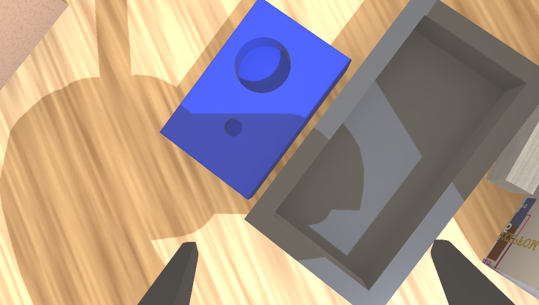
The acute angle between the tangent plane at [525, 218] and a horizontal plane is 90°.
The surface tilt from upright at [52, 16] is 0°.
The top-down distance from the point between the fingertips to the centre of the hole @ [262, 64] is 8 cm.
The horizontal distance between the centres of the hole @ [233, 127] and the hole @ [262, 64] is 3 cm.
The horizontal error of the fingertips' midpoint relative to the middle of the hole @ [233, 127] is 6 cm.
